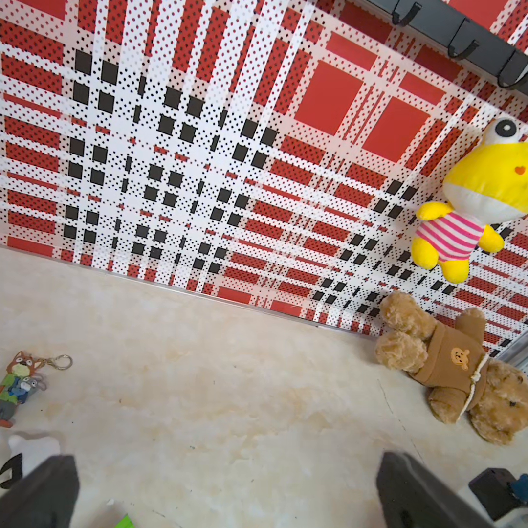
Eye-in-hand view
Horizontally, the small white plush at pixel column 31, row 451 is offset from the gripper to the left.
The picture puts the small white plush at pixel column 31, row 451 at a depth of 300 mm.
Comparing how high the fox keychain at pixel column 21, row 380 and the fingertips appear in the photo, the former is higher.
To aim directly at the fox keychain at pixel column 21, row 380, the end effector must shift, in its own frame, down.
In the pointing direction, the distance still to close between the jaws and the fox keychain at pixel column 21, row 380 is 208 mm.
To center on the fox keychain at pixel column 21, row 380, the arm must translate left.
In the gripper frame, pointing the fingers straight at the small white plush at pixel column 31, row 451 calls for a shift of 177 mm left and 175 mm down.
